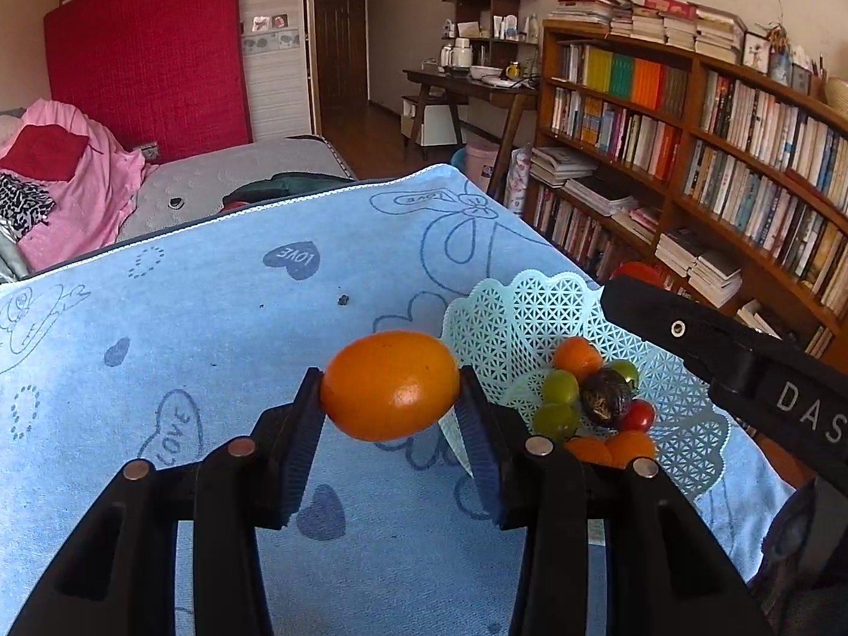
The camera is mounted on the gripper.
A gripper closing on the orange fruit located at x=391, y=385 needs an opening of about 0.04 m.
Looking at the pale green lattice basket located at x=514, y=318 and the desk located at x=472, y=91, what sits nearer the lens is the pale green lattice basket.
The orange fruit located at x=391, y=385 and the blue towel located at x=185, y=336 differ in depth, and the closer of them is the orange fruit.
